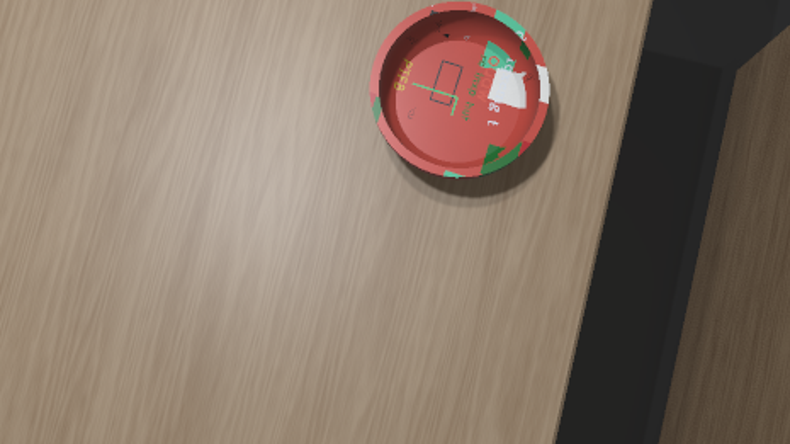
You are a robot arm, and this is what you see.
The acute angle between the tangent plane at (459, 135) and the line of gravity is 90°.
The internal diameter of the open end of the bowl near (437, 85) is 7.6 centimetres.
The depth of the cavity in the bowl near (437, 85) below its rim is 1.8 centimetres.
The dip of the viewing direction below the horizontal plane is 80°.
